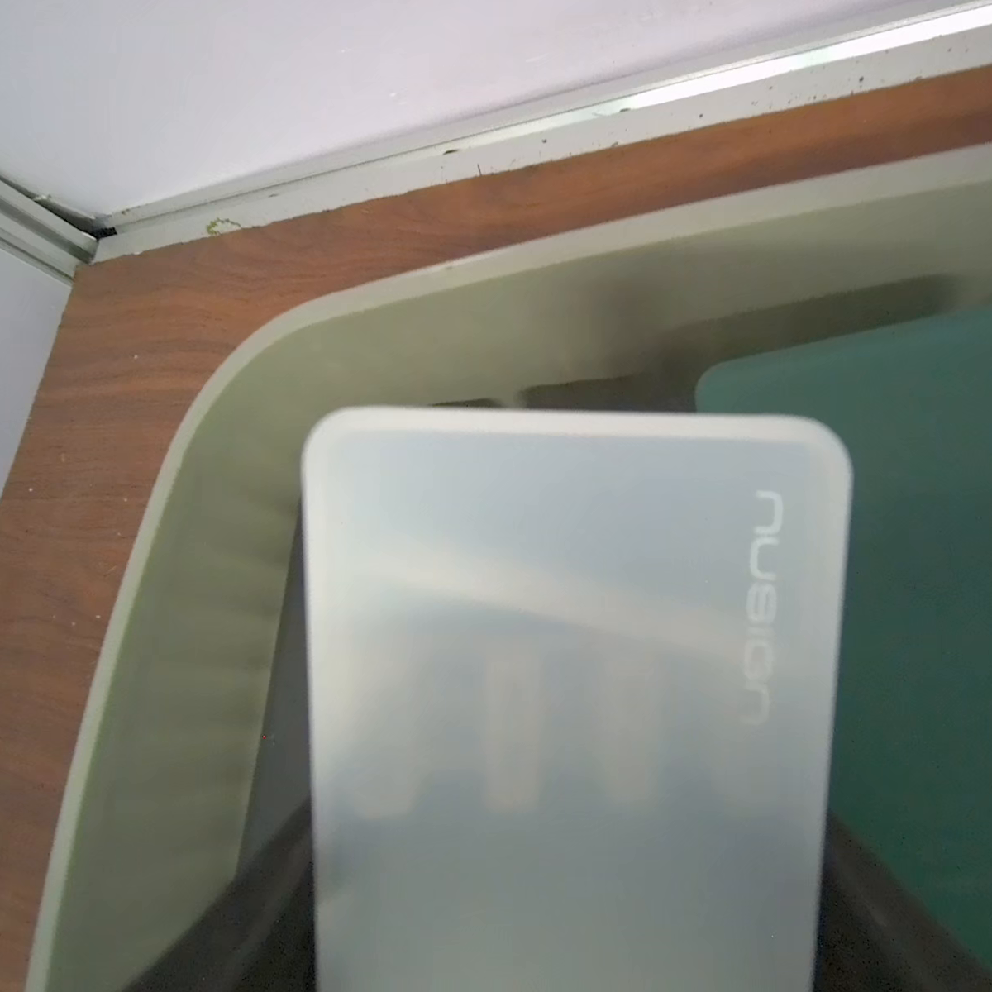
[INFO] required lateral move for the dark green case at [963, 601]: right
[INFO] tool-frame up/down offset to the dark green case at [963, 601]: up 0.025 m
